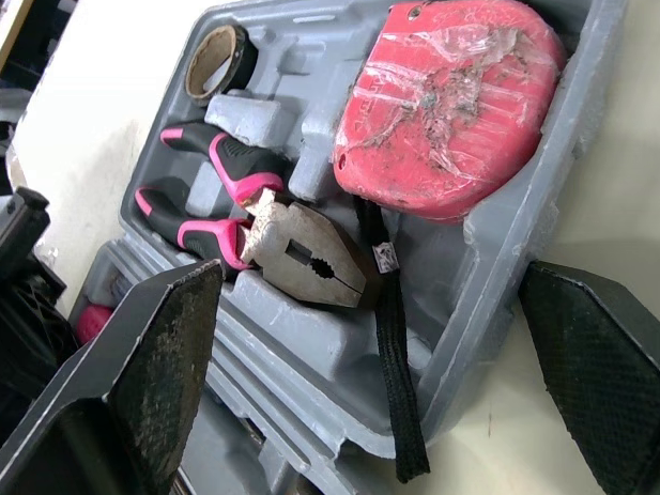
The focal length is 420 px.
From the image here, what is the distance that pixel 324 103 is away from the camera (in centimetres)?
12.2

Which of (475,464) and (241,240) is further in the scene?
(241,240)

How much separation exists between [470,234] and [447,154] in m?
0.018

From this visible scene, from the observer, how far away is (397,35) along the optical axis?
106 millimetres

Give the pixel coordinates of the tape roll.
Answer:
(215, 61)

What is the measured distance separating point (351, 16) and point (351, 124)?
5.4 centimetres

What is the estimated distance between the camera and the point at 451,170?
0.285 ft

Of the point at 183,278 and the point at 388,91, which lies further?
the point at 388,91

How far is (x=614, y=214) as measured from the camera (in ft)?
0.276

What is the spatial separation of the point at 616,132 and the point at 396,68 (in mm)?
51

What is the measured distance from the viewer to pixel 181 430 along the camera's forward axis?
0.237 feet

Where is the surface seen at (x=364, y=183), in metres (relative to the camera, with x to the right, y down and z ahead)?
(0.008, -0.015, 0.101)

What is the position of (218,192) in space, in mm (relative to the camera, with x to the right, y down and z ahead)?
(-44, -22, 165)

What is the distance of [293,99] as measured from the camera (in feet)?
0.493

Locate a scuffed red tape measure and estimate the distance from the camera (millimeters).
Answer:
(445,109), 92 millimeters

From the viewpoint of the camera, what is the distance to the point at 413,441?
0.267 ft

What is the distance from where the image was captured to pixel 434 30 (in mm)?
99
